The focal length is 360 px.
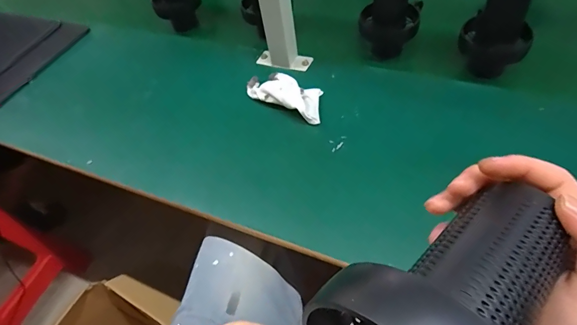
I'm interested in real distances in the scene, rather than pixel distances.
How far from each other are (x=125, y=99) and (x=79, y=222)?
2.351 feet

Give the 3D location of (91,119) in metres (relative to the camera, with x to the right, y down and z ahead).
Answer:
(-0.359, -0.079, 0.664)

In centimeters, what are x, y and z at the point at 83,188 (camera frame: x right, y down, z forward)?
(-64.9, 8.3, 115.6)

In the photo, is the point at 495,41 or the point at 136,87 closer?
the point at 495,41

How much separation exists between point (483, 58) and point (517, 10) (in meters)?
0.077

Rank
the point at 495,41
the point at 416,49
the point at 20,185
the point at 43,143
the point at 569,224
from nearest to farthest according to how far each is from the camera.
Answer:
the point at 569,224 < the point at 495,41 < the point at 43,143 < the point at 416,49 < the point at 20,185

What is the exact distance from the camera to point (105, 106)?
676 millimetres

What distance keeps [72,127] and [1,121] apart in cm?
13.9

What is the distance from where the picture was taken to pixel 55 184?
3.585ft

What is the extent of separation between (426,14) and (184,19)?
0.530 m

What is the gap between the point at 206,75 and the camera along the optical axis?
0.709 m

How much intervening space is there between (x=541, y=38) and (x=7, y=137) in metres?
0.921

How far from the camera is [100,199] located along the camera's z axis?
3.937 feet

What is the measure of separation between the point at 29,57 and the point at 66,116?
0.793 ft

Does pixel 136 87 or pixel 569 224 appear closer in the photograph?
pixel 569 224

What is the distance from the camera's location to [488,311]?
0.480ft

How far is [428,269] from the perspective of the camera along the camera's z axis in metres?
0.167

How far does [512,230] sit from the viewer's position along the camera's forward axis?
6.88 inches

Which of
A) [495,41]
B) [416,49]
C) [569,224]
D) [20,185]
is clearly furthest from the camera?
[20,185]

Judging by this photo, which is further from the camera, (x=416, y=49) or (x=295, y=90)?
(x=416, y=49)

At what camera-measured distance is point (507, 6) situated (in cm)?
49.7

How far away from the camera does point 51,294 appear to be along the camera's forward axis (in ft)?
3.966

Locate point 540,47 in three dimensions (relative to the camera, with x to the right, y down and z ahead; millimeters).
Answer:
(406, -185, 586)
